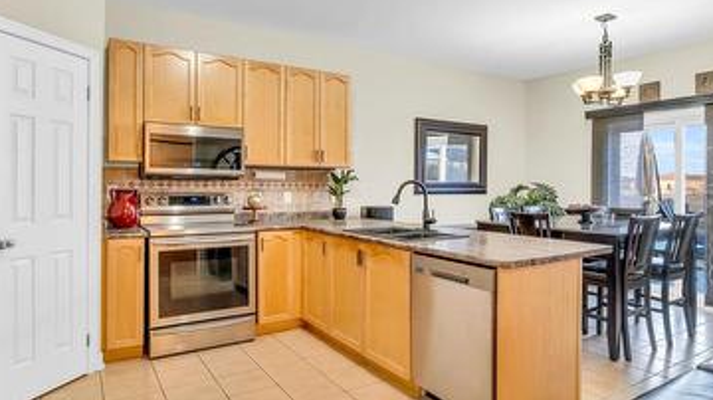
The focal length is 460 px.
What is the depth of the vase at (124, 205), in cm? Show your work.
Edge pixels: (122, 187), (122, 229)
True span ≈ 30.6 cm
Apparent span = 229 - 187 = 42 px
Distance from the camera = focal length × true span / apparent span = 460 × 30.6 / 42 = 335.1 cm
